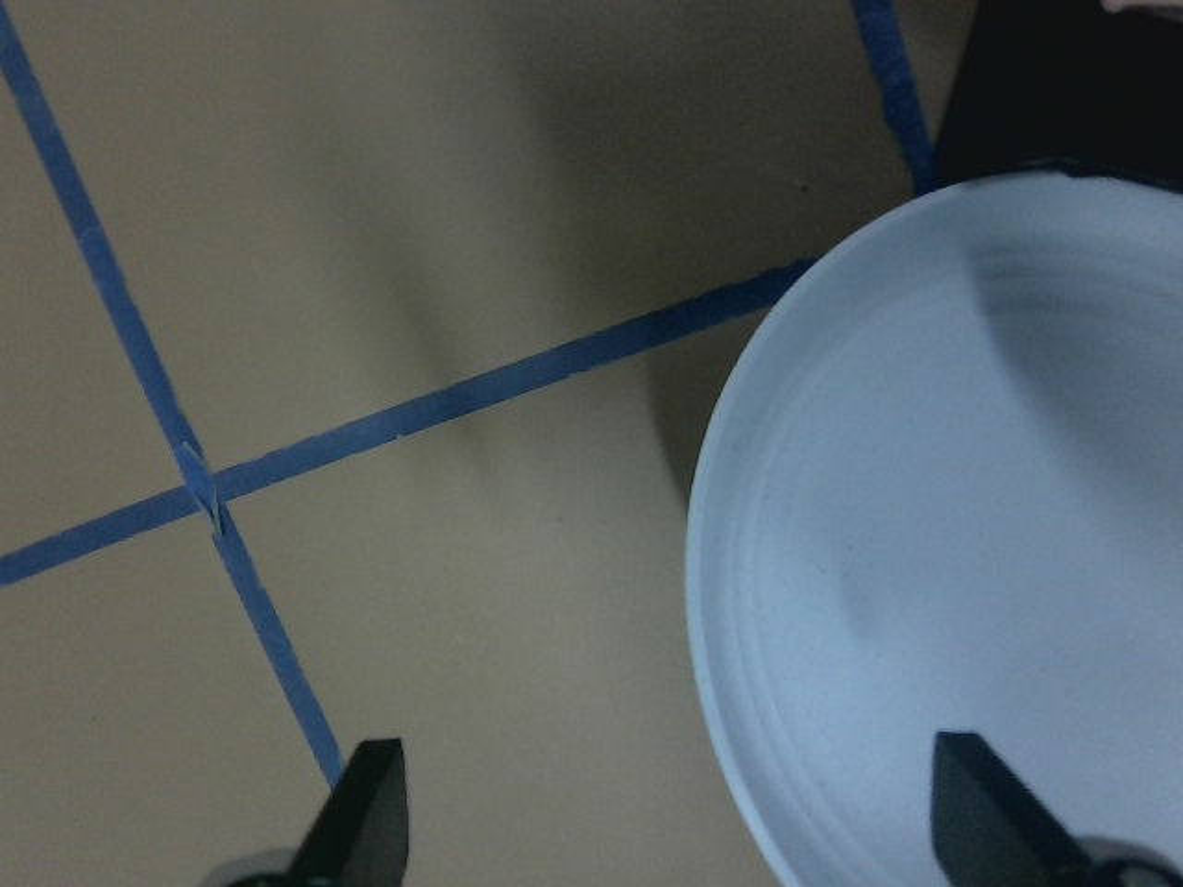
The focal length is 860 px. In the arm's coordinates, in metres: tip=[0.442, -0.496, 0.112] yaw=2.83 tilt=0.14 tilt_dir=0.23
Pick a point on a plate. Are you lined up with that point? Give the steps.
Plate: pixel (934, 544)
Where the gripper would land: (679, 571)
Error right in the picture ≈ 0.068 m
Error up in the picture ≈ 0.017 m
Picture right, in the arm's axes = (cos(yaw), sin(yaw)) = (cos(2.83), sin(2.83)) = (-0.952, 0.307)
Picture up, in the arm's axes = (-sin(yaw), cos(yaw)) = (-0.307, -0.952)
Move = error right * picture right + error up * picture up = 0.068 * (-0.952, 0.307) + 0.017 * (-0.307, -0.952) = (-0.070, 0.005) m
Target = tip + move = (0.442, -0.496) + (-0.070, 0.005) = (0.372, -0.491) m
Distance to move = sqrt((-0.070)^2 + 0.005^2) = 0.070 m
Lined up (within 0.02 m)? 0.070 >= 0.02, so no
